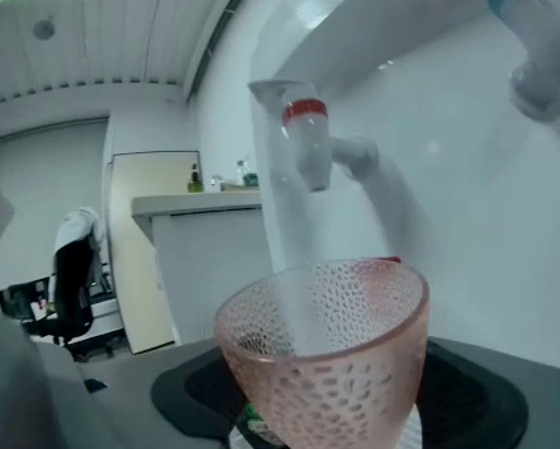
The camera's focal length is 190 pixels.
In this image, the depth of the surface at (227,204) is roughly 61 centimeters.
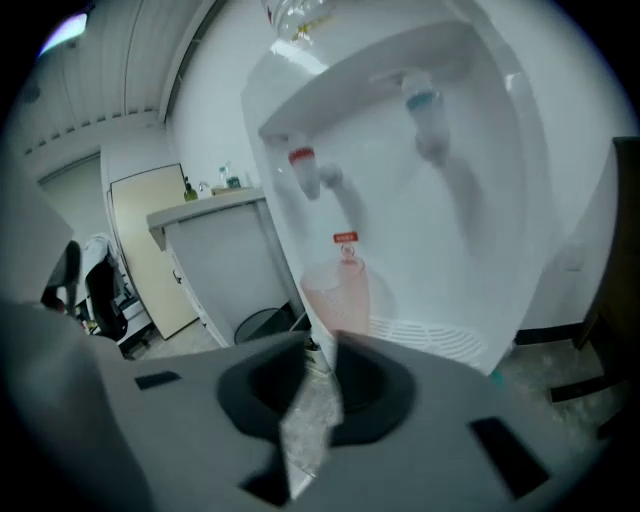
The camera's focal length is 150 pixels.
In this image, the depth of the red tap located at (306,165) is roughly 12 centimeters.
